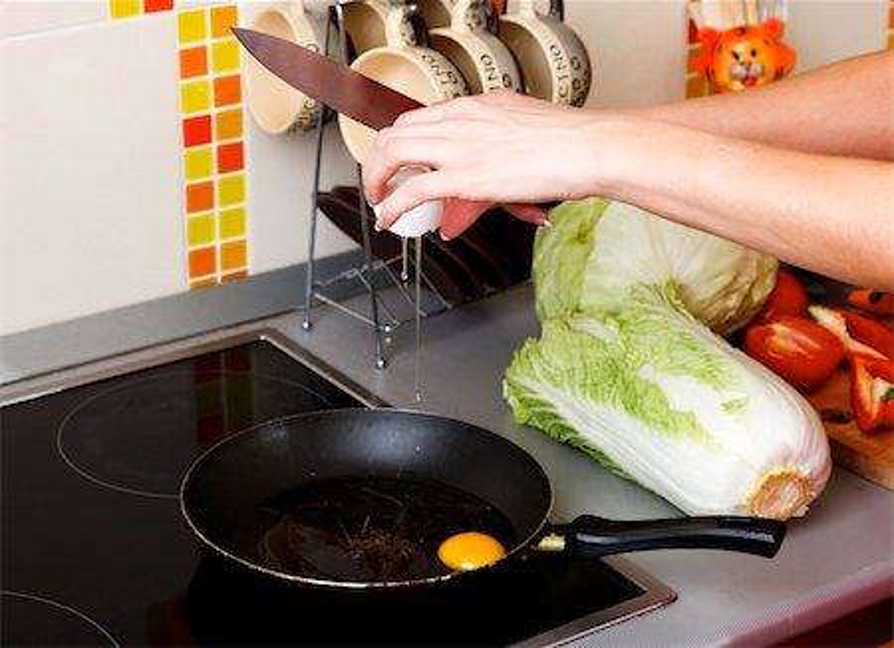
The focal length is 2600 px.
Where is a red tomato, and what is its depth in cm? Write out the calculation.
Location: (795, 350)
Opposite edges: (745, 332), (837, 364)
Size in the image = √((837 - 745)² + (364 - 332)²) = 97 px
Actual size ≈ 7.4 cm
Distance from the camera = focal length × actual size / size in the image = 2600 × 7.4 / 97 = 198.4 cm
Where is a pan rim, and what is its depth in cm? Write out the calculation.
Location: (354, 583)
Opposite edges: (179, 503), (553, 503)
Size in the image = 553 - 179 = 374 px
Actual size ≈ 23.7 cm
Distance from the camera = focal length × actual size / size in the image = 2600 × 23.7 / 374 = 164.8 cm
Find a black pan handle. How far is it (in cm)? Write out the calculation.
Location: (672, 535)
Opposite edges: (553, 535), (783, 533)
Size in the image = √((783 - 553)² + (535 - 533)²) = 230 px
Actual size ≈ 15.1 cm
Distance from the camera = focal length × actual size / size in the image = 2600 × 15.1 / 230 = 170.7 cm
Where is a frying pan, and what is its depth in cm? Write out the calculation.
Location: (402, 499)
Opposite edges: (181, 487), (783, 529)
Size in the image = √((783 - 181)² + (529 - 487)²) = 603 px
Actual size ≈ 42.3 cm
Distance from the camera = focal length × actual size / size in the image = 2600 × 42.3 / 603 = 182.4 cm
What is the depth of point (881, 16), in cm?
242.5
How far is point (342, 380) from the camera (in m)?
2.011
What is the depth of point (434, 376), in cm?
202.2
